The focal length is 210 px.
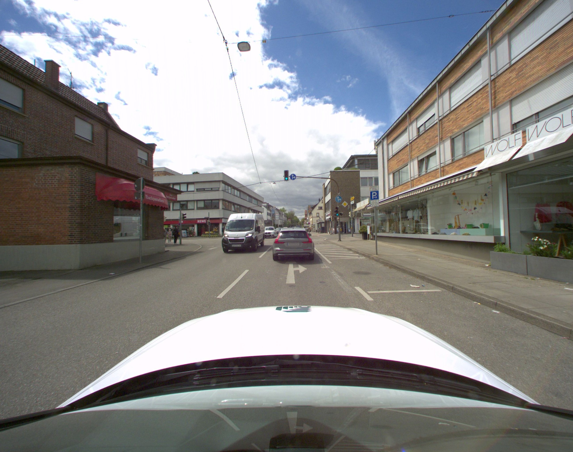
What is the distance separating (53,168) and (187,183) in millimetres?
37220

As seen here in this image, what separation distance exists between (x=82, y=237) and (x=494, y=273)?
540 inches

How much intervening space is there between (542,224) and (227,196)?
140 ft

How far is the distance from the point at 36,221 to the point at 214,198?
112 ft

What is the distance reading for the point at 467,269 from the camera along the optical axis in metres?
6.34

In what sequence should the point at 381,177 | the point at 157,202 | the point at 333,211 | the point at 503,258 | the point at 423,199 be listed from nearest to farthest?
the point at 503,258 → the point at 157,202 → the point at 423,199 → the point at 381,177 → the point at 333,211

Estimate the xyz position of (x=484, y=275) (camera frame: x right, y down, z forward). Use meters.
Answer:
(5.03, 1.30, 5.58)

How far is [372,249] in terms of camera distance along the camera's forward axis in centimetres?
1226

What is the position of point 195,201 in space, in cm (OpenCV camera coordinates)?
(-1895, -460, 4267)

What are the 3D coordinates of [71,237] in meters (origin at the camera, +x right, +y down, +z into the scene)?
(-8.31, 0.48, 8.15)

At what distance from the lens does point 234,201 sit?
47.5 m

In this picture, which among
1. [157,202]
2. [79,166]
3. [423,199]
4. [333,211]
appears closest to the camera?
[79,166]

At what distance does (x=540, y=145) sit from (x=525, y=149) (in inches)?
13.8

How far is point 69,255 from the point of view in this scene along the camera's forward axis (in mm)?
8043

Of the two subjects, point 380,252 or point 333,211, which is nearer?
point 380,252

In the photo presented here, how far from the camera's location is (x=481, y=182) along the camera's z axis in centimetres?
805

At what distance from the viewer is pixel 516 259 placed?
18.8 feet

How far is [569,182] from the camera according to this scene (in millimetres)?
6511

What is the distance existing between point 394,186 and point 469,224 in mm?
11012

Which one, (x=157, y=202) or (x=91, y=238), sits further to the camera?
(x=157, y=202)

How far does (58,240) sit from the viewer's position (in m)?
8.20

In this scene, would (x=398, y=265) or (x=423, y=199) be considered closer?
(x=398, y=265)

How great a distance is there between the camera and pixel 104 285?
6125 mm
